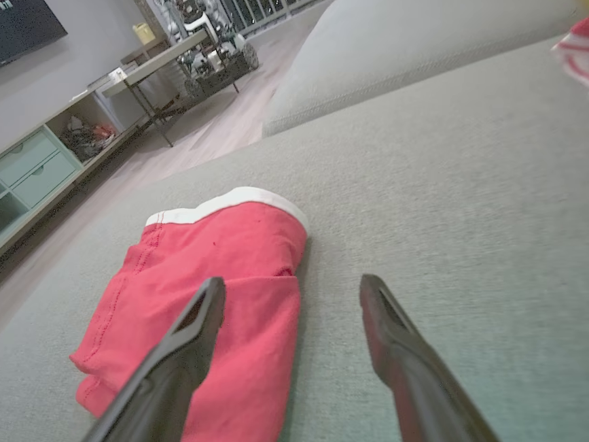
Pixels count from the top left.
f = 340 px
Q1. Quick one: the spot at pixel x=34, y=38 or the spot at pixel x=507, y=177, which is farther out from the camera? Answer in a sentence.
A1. Comparing the spot at pixel x=507, y=177 with the spot at pixel x=34, y=38, the object at greater depth is the spot at pixel x=34, y=38.

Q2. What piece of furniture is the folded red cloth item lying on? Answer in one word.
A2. Sofa

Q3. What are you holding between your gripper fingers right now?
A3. Nothing, the gripper is open.

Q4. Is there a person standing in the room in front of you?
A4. No, there is no person in view.

